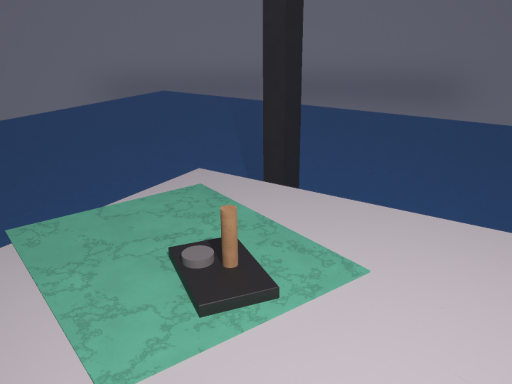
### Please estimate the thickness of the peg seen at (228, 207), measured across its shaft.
Approx. 2 centimeters.

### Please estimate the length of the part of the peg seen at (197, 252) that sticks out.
Approx. 1 centimeter.

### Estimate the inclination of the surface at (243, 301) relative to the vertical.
Approx. 0 deg.

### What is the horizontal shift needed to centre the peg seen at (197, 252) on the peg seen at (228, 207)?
Approx. 4 centimeters.

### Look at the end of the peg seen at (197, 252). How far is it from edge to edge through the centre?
Approx. 4 centimeters.

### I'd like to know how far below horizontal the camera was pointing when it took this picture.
Approx. 21 deg.

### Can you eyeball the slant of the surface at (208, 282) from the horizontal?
Approx. 0 deg.

